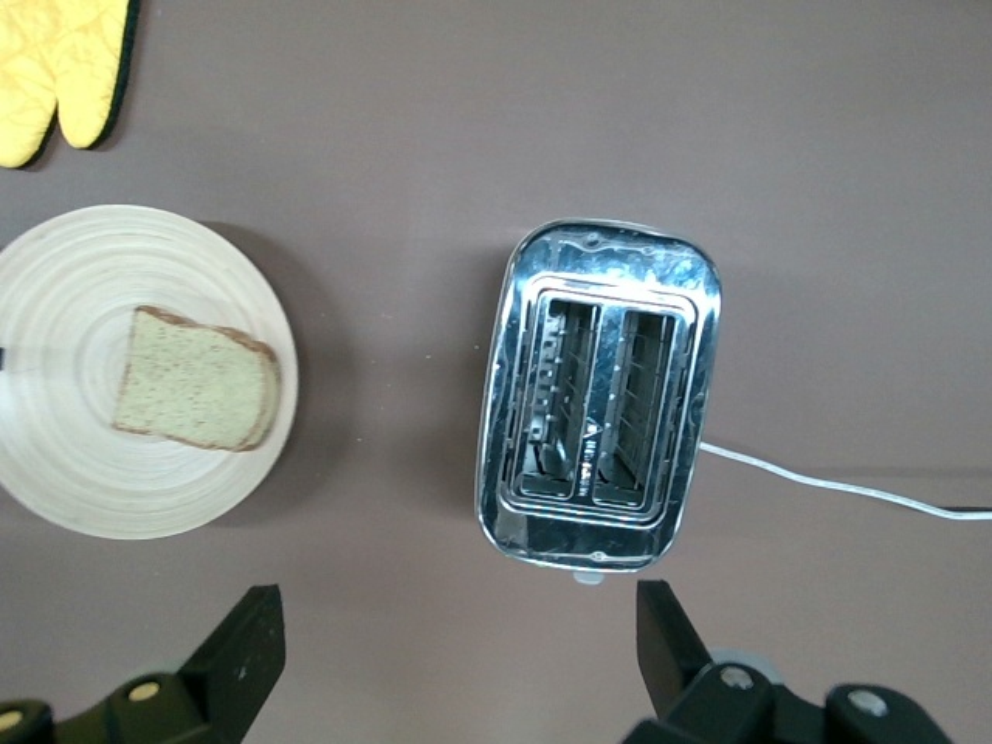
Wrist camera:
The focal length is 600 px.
TCP correction for the toaster near column 600, row 413: Right by 8.4 cm, then up by 0.3 cm
forward fingertip travel left to the toaster near column 600, row 413: 25.7 cm
